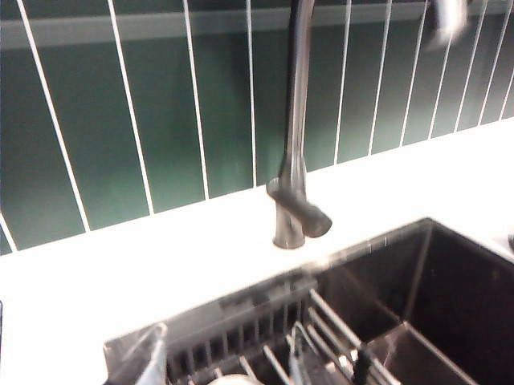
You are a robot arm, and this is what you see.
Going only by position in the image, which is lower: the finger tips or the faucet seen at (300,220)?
The finger tips
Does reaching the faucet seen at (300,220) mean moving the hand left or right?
Right
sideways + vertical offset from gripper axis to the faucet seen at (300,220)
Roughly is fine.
Right 5 cm, down 15 cm
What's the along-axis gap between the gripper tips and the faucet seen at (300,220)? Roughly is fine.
~29 cm
